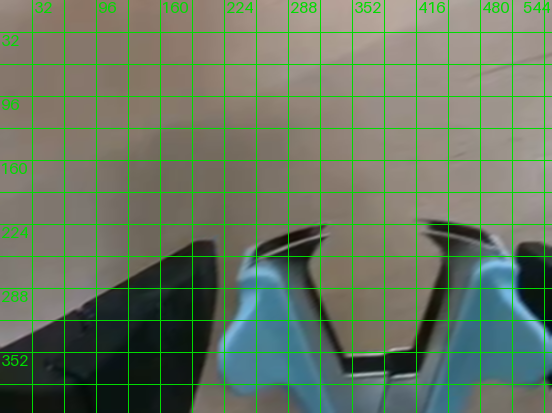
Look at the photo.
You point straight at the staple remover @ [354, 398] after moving 0 cm left and 2 cm down.
